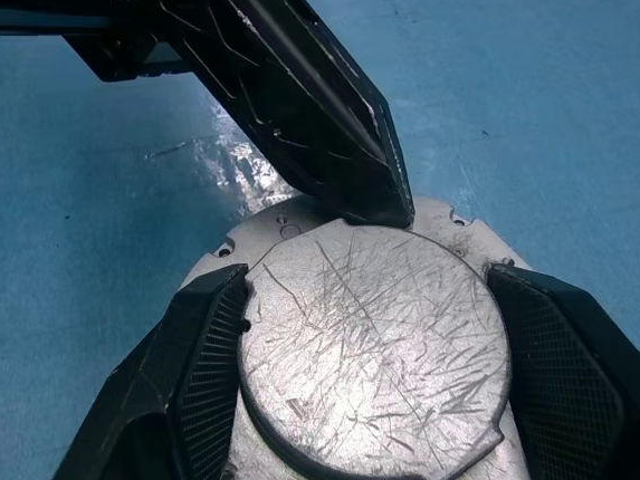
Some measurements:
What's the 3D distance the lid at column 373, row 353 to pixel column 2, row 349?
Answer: Straight-line distance, the lid at column 373, row 353 to pixel column 2, row 349: 0.114 m.
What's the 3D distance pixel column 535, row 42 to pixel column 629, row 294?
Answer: Straight-line distance, pixel column 535, row 42 to pixel column 629, row 294: 0.145 m.
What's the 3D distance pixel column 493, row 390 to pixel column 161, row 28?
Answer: Straight-line distance, pixel column 493, row 390 to pixel column 161, row 28: 0.101 m.
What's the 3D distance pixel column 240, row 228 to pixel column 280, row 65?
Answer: Straight-line distance, pixel column 240, row 228 to pixel column 280, row 65: 0.041 m.
